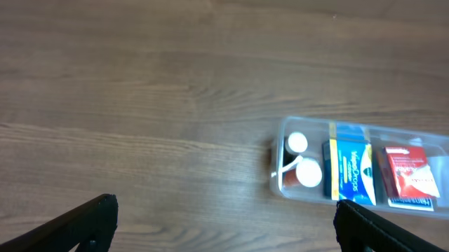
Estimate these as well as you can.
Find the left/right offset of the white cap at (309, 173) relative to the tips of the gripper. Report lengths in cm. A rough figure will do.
11 cm right to line up with the white cap at (309, 173).

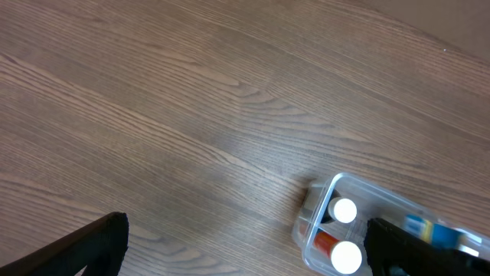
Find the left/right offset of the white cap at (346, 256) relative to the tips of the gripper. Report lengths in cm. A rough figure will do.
11 cm right to line up with the white cap at (346, 256).

